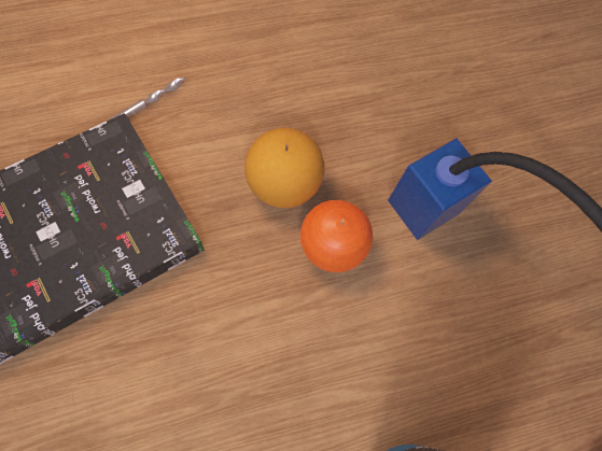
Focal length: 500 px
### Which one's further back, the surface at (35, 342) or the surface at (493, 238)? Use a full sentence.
Of the pair the surface at (35, 342) and the surface at (493, 238), the one farther out is the surface at (493, 238).

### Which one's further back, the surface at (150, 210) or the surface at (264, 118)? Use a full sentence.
Of the pair the surface at (150, 210) and the surface at (264, 118), the one farther out is the surface at (264, 118).

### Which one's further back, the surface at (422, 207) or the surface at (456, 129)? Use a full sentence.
Of the pair the surface at (422, 207) and the surface at (456, 129), the one farther out is the surface at (456, 129).

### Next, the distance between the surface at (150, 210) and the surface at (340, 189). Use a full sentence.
The distance separating the surface at (150, 210) and the surface at (340, 189) is roughly 198 mm.

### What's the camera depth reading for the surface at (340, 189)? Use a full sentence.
The surface at (340, 189) is at a depth of 539 mm.

